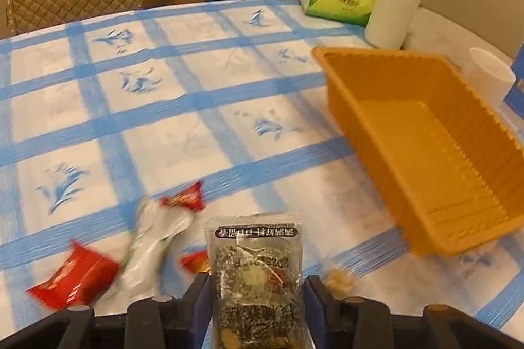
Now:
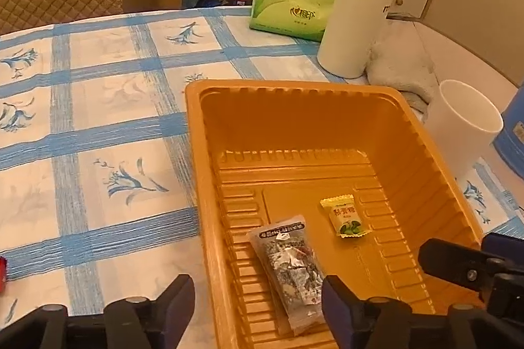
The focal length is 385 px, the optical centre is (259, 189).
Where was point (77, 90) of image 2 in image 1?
[191, 61]
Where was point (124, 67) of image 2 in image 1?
[222, 43]
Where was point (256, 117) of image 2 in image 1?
[356, 75]
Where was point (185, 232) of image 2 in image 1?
[328, 157]
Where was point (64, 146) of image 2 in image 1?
[203, 102]
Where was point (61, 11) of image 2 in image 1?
[84, 11]
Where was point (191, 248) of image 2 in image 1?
[337, 168]
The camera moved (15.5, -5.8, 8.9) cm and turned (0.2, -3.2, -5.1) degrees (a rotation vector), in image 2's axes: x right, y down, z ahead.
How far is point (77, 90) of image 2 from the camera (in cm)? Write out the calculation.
Same point in image 1: (191, 61)
Lens distortion: too large to triangulate
Estimated depth ≈ 38.4 cm
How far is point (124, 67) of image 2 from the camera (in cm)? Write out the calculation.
Same point in image 1: (222, 43)
Lens distortion: too large to triangulate
Estimated depth ≈ 42.3 cm
